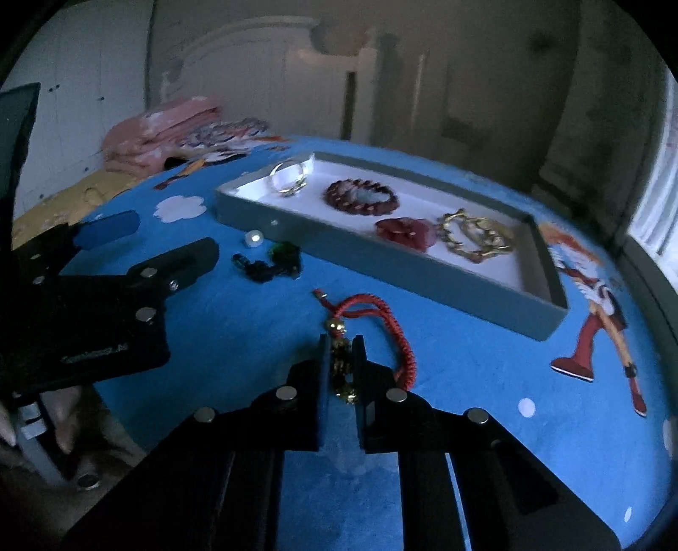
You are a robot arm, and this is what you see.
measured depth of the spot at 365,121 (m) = 0.87
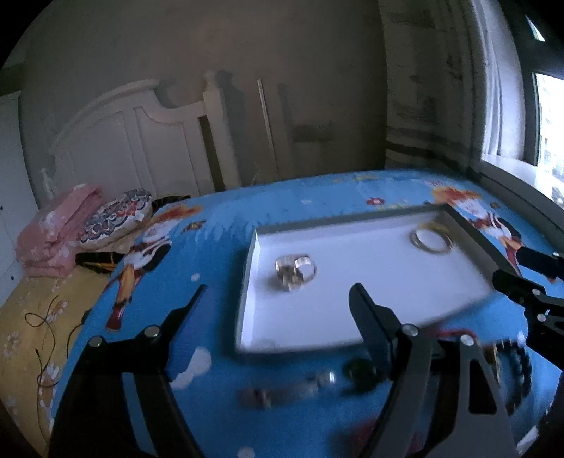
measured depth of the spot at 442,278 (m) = 0.19
